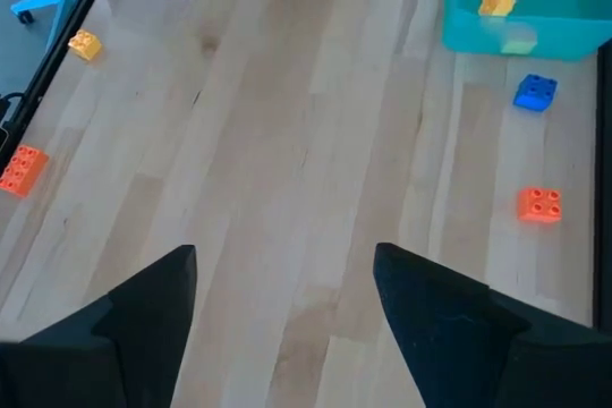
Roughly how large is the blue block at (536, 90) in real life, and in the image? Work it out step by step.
Real size ≈ 3.9 cm
Edge pixels: (531, 108), (540, 76)
Size in pixels = √((540 - 531)² + (108 - 76)²) = 33 px
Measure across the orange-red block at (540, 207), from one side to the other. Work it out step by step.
Real size ≈ 3.5 cm
Edge pixels: (540, 188), (540, 221)
Size in pixels = 221 - 188 = 33 px
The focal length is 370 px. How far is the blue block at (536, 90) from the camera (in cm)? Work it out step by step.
Depth = focal length × real size / size in pixels = 370 × 3.9 / 33 = 43.7 cm
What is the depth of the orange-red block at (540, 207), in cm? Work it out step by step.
Depth = focal length × real size / size in pixels = 370 × 3.5 / 33 = 39.2 cm
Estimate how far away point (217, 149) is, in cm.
47.7
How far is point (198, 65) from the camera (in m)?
0.53
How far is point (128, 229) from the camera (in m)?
0.45
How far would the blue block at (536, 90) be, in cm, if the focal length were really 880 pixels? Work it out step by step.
Depth = focal length × real size / size in pixels = 880 × 3.9 / 33 = 104.0 cm
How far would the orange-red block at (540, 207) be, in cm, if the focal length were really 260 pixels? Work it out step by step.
Depth = focal length × real size / size in pixels = 260 × 3.5 / 33 = 27.6 cm
